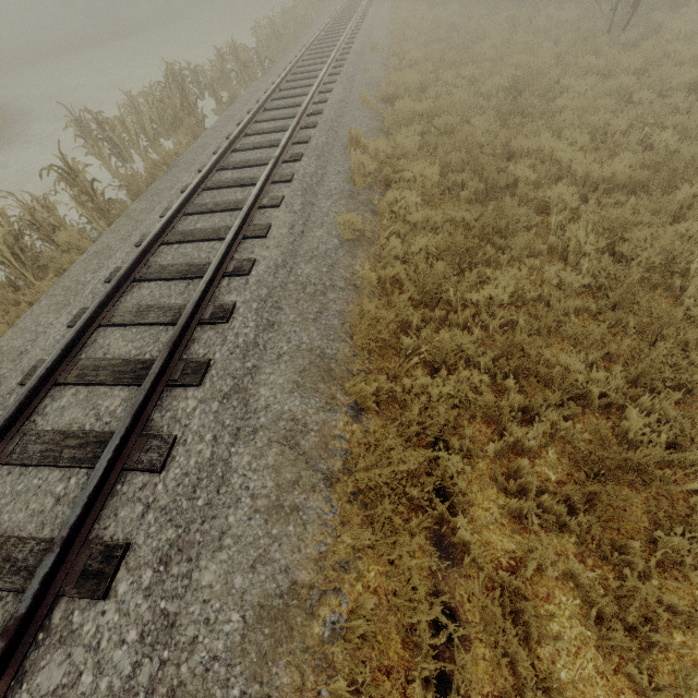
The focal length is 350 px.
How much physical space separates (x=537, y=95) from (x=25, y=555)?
1264 cm

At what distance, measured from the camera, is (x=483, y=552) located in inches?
124

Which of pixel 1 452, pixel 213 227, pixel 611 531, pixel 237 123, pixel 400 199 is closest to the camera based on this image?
pixel 611 531

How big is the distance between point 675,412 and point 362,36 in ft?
64.8

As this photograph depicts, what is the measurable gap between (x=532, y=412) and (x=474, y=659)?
7.22 ft

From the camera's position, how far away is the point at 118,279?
17.3 ft

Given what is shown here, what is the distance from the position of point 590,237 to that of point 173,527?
240 inches

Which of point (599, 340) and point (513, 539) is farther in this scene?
point (599, 340)

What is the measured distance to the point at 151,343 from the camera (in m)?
4.59

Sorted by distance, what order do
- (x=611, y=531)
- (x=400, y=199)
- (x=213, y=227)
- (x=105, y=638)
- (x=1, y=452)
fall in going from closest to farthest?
1. (x=105, y=638)
2. (x=611, y=531)
3. (x=1, y=452)
4. (x=213, y=227)
5. (x=400, y=199)

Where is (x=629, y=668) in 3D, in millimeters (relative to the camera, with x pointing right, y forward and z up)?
(1980, 2461, -2249)

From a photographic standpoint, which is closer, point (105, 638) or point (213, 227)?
point (105, 638)

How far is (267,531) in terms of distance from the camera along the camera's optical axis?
119 inches

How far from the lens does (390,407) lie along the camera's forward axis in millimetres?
4160

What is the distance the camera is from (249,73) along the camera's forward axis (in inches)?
584

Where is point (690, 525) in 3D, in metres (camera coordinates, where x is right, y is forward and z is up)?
(2.88, 2.94, -1.48)

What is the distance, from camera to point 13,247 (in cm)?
654

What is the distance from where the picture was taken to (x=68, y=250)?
291 inches

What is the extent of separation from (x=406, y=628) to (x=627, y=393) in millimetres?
3189

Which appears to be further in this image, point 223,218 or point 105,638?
point 223,218

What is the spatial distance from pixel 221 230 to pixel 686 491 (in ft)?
22.9

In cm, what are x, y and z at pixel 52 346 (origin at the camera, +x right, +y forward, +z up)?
(-411, 485, 4)

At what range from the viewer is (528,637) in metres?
2.71
